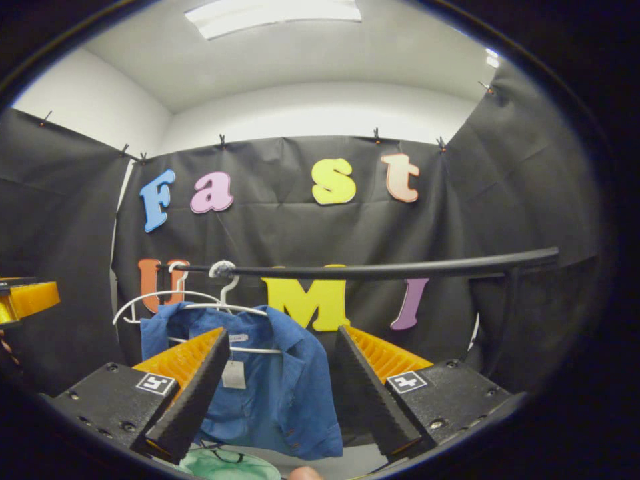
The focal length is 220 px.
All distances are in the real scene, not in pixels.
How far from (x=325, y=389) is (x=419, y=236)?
31.24 inches

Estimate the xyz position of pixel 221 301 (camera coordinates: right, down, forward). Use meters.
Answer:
(-0.174, 0.128, 0.342)

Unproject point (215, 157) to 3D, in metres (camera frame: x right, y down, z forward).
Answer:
(-0.535, -0.510, 0.958)

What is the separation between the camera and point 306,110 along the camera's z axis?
5.951ft

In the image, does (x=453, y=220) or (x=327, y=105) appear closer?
(x=453, y=220)

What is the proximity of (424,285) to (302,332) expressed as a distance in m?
0.727

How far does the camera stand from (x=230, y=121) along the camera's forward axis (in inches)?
70.28

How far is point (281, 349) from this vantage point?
11.61 inches

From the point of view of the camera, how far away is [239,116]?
71.04 inches

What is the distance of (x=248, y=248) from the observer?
2.714 feet

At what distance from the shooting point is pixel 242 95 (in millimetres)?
1937

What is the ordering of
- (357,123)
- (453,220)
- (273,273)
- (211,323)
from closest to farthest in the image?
(273,273) < (211,323) < (453,220) < (357,123)

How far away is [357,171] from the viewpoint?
97.5cm

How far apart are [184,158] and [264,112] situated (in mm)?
1358

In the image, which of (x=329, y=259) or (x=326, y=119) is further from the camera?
(x=326, y=119)

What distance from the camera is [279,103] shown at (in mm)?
1868

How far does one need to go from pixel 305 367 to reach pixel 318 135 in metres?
1.185

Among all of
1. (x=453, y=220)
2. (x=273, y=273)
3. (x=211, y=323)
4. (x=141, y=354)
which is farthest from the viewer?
(x=453, y=220)

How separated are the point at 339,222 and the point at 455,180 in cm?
73.3

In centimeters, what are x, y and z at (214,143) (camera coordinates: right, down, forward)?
(-58.4, -65.3, 101.8)

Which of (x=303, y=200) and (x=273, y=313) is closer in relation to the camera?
(x=273, y=313)

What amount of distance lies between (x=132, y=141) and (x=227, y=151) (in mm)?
1553

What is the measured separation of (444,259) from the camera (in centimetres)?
89.0
